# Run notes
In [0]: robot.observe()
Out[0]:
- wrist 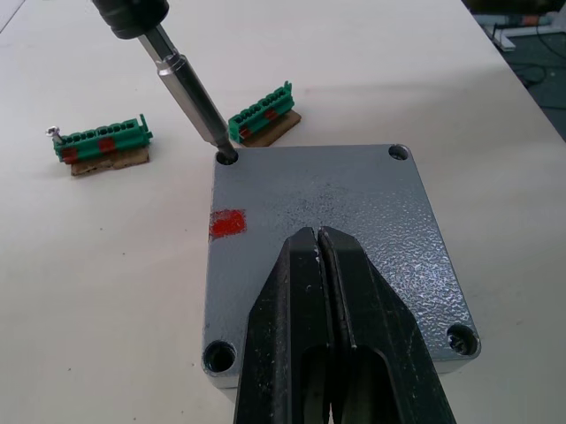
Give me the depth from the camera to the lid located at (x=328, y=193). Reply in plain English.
From the viewpoint of this photo, the lid located at (x=328, y=193) is 11.5 cm away.
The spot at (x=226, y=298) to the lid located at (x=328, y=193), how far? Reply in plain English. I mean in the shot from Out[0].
The vector from the spot at (x=226, y=298) to the lid located at (x=328, y=193) has a length of 4.8 cm.
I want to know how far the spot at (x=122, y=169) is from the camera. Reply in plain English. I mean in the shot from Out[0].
Measured from the camera, the spot at (x=122, y=169) is 18.5 cm away.
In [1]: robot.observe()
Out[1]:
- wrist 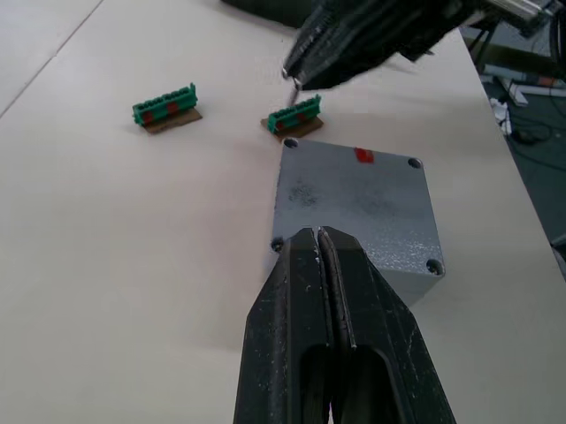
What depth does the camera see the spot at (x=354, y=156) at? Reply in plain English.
Seen from the camera, the spot at (x=354, y=156) lies at a depth of 16.7 cm.
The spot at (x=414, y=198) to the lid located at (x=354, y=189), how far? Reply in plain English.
The spot at (x=414, y=198) and the lid located at (x=354, y=189) sit about 2.9 cm from each other.
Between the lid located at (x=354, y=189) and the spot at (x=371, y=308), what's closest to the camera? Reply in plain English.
Of the lid located at (x=354, y=189) and the spot at (x=371, y=308), the one in front from the camera's view is the spot at (x=371, y=308).
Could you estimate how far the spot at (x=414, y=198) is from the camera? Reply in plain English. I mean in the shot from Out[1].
The spot at (x=414, y=198) appears at a camera distance of 16.3 cm.
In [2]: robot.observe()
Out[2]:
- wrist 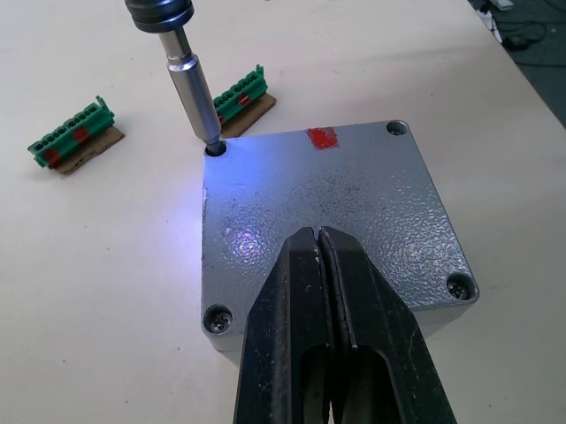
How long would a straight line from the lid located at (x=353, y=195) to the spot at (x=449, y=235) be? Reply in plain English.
The vector from the lid located at (x=353, y=195) to the spot at (x=449, y=235) has a length of 3.0 cm.
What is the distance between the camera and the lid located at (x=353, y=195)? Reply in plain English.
The distance between the lens and the lid located at (x=353, y=195) is 11.0 cm.
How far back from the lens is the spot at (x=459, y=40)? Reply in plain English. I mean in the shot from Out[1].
The image puts the spot at (x=459, y=40) at a depth of 36.9 cm.
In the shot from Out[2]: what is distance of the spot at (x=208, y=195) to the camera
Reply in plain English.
The spot at (x=208, y=195) sits 11.2 cm from the camera.
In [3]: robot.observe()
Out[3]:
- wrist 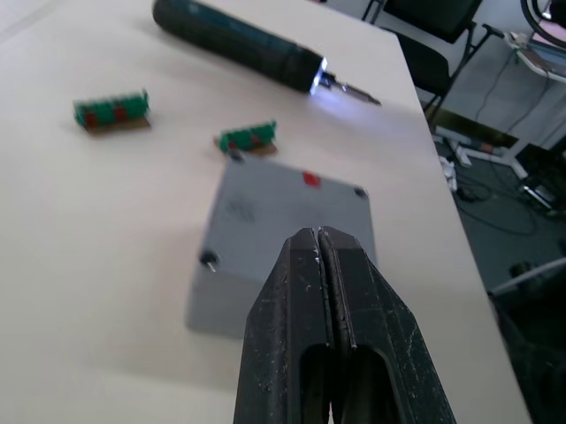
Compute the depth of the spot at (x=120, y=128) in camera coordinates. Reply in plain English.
The spot at (x=120, y=128) appears at a camera distance of 22.7 cm.
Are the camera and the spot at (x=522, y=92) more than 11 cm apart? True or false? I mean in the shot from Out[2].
True.
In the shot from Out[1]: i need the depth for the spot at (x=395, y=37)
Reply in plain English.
From the look of it, the spot at (x=395, y=37) is 13.8 cm from the camera.
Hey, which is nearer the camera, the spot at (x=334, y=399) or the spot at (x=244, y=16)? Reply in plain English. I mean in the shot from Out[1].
Of the spot at (x=334, y=399) and the spot at (x=244, y=16), the lower depth value goes to the spot at (x=334, y=399).
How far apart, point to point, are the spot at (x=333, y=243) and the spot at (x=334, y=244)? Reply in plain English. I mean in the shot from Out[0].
The segment joining the spot at (x=333, y=243) and the spot at (x=334, y=244) has a length of 0.1 cm.
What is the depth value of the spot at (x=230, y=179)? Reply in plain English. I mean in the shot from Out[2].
Looking through the camera, the spot at (x=230, y=179) is about 11.5 cm away.
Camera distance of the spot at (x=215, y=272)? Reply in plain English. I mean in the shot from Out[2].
From where the picture was taken, the spot at (x=215, y=272) is about 9.7 cm away.
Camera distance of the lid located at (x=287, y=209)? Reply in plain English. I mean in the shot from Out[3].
The distance between the lens and the lid located at (x=287, y=209) is 15.3 cm.
